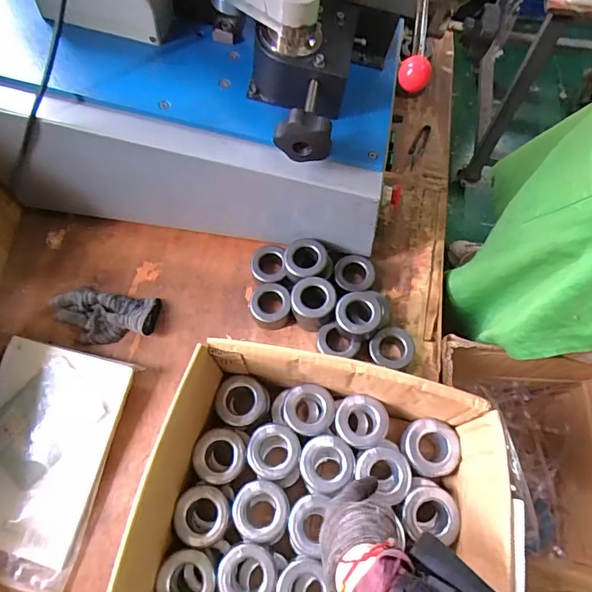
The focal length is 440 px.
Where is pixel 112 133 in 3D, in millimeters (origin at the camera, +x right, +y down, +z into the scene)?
(-215, -191, 522)

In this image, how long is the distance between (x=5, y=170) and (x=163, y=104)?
10.74 inches

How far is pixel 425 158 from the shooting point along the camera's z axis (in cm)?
76.2

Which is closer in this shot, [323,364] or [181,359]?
[323,364]

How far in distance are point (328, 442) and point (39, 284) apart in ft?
1.636

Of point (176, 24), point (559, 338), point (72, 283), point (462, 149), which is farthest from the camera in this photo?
point (462, 149)

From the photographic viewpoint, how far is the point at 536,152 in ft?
2.411

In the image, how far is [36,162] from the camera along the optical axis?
1.950 ft

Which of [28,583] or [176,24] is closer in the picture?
[28,583]

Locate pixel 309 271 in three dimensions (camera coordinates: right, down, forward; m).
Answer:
(0.018, -0.034, 0.619)

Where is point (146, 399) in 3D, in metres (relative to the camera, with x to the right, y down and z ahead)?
(-0.208, 0.145, 0.620)

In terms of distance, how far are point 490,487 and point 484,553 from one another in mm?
59

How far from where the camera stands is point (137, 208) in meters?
0.649

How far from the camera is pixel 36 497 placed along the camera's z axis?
0.550 metres

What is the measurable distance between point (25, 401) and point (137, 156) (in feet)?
1.139

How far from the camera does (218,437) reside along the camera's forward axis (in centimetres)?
51.8

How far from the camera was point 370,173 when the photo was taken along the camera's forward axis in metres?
0.547

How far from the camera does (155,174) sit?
0.574m

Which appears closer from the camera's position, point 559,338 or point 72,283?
point 559,338

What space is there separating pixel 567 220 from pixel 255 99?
38.0 centimetres

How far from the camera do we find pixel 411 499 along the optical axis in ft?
1.617

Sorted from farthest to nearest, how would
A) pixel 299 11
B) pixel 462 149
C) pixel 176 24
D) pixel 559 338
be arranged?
pixel 462 149 > pixel 176 24 > pixel 559 338 > pixel 299 11

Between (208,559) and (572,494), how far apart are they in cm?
65.4
